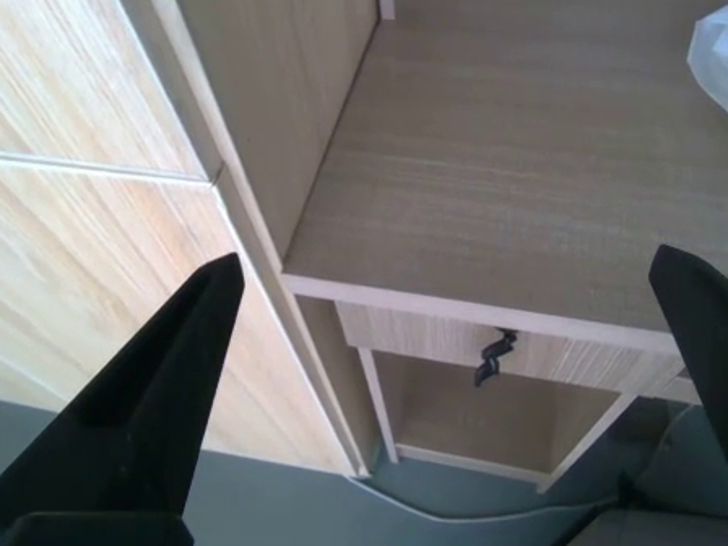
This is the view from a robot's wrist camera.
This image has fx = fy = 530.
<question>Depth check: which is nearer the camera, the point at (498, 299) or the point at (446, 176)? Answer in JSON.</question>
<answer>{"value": "point at (498, 299)"}</answer>
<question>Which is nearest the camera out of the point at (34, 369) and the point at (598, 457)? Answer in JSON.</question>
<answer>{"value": "point at (34, 369)"}</answer>
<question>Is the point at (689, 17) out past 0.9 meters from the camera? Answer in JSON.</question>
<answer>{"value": false}</answer>
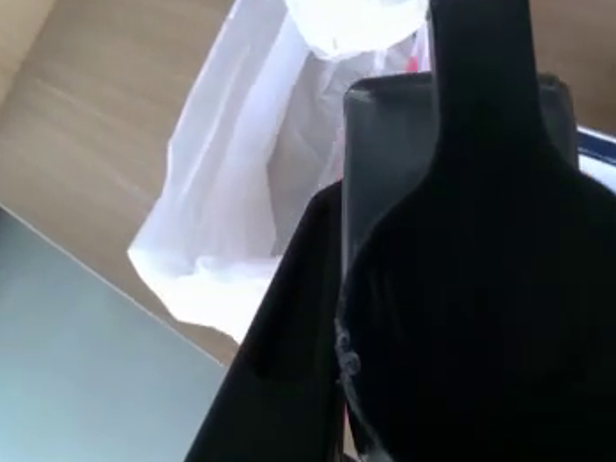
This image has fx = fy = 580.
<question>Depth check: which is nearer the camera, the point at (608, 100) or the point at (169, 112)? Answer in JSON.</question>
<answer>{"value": "point at (608, 100)"}</answer>
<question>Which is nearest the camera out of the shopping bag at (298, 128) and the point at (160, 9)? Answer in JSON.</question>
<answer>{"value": "shopping bag at (298, 128)"}</answer>
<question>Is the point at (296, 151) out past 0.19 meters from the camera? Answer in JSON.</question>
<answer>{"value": true}</answer>
